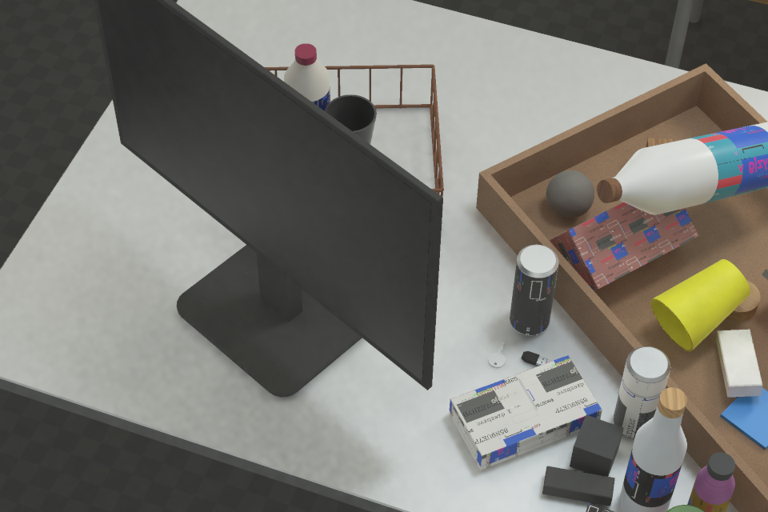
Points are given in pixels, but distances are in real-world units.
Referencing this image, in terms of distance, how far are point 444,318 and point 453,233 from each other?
0.483 feet

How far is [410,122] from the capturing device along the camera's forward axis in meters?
2.277

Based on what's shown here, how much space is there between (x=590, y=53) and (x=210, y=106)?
2.546 feet

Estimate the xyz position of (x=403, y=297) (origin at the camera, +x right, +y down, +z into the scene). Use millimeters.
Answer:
(22, 46, 1737)

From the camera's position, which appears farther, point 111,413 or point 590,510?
point 111,413

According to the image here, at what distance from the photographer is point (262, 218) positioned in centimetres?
188.6

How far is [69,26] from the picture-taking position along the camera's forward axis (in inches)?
135.00

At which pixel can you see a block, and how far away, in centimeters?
(578, 486), 187.9 centimeters

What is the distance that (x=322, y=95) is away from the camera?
7.106 feet

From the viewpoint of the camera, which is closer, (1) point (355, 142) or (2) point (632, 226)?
(1) point (355, 142)

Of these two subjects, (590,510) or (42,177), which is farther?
(42,177)

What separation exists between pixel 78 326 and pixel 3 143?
1272mm

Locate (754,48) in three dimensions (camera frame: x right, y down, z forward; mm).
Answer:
(816, -457, 3405)

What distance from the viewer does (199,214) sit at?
216.5 cm

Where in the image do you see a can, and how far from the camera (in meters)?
[534, 290], 1.959 meters

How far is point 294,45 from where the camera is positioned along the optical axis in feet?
7.790

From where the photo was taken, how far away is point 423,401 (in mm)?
1978

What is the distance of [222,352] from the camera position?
201.8cm

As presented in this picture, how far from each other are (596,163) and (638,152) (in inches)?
9.07
